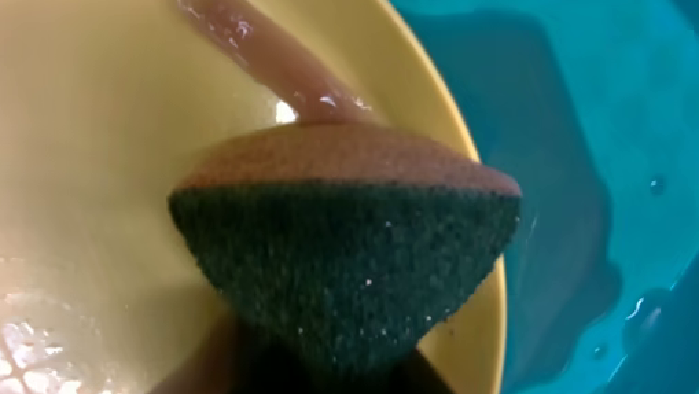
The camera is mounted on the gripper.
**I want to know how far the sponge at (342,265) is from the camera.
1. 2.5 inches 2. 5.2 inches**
1

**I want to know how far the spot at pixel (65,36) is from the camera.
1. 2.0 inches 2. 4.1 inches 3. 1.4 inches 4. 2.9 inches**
4

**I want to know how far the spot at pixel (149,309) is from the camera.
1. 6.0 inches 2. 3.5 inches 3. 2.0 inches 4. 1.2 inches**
2

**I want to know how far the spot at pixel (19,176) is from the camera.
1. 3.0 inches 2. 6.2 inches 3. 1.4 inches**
1

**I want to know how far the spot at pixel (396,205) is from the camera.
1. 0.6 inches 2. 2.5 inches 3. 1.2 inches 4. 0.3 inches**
2

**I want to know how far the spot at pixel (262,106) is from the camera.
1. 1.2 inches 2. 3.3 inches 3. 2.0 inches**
2

